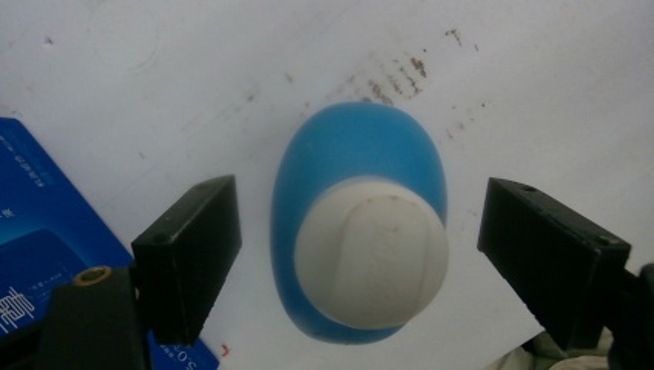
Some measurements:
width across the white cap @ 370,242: 3.1 centimetres
